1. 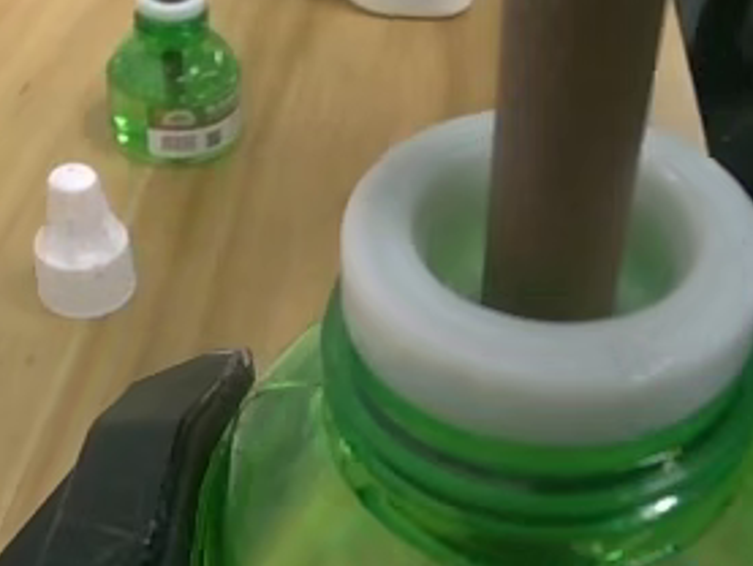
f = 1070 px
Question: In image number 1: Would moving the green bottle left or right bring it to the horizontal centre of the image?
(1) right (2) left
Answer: 1

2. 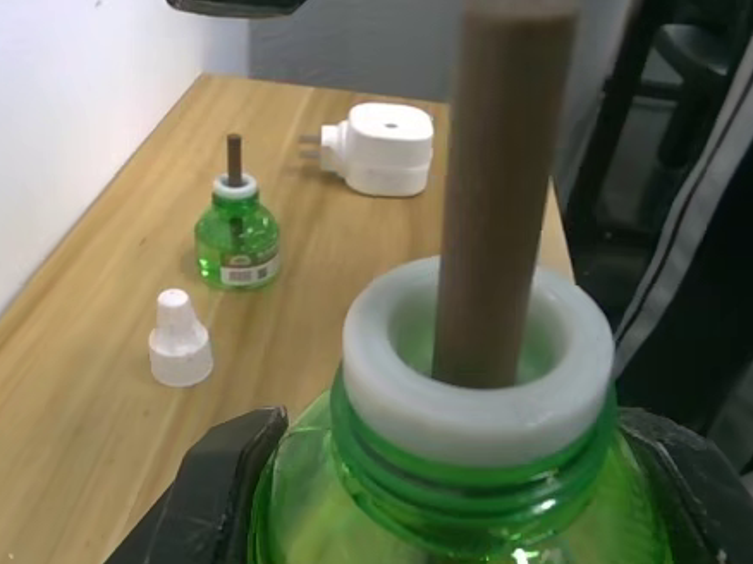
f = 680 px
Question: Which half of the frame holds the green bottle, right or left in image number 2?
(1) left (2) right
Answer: 1

